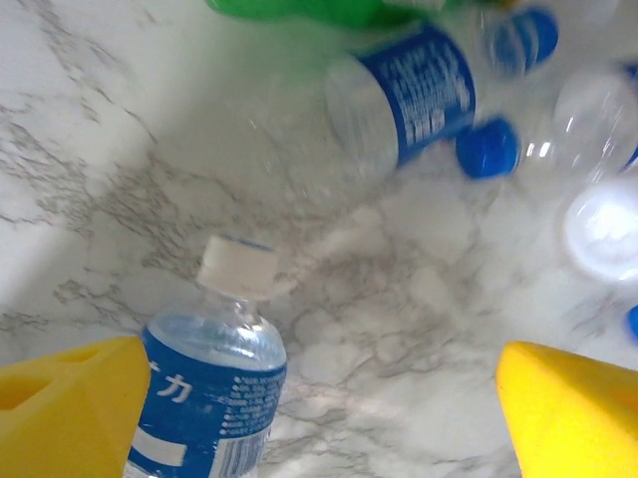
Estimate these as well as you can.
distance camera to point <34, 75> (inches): 6.8
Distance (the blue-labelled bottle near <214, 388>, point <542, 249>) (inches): 8.1
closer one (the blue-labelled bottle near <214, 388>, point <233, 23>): blue-labelled bottle near <214, 388>
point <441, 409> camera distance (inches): 9.0
